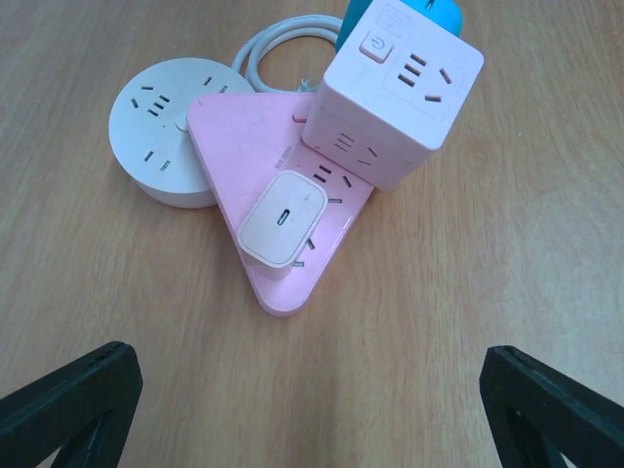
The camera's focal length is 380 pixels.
(1) fingertips to the white plug at pixel column 280, row 223, full move in tool frame pls
Round it.
Solution: Left 1 cm / up 0 cm / forward 8 cm
(2) How far left or right should I steer the arm to line up with the blue plug at pixel column 449, row 15? Round it.
Solution: Right 6 cm
(3) gripper pushed 8 cm where it points... still short of the white round socket?
Solution: Yes
(4) What's the sideways correction so the jaws line up with the white round socket? Round it.
Solution: Left 10 cm
(5) Distance the end effector must still advance to draw level with the blue plug at pixel column 449, row 15? Round it.
Solution: 14 cm
